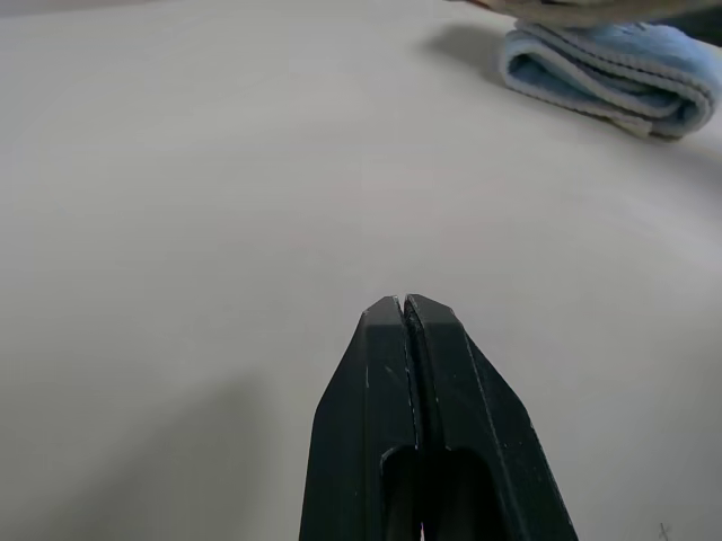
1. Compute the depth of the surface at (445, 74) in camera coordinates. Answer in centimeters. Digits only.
32.4
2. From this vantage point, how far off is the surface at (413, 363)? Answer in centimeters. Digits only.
7.2
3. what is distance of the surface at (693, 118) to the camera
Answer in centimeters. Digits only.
29.4
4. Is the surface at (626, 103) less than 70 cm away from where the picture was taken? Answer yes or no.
yes
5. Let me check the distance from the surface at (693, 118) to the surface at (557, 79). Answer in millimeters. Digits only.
91
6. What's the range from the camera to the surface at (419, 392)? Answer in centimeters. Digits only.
6.7
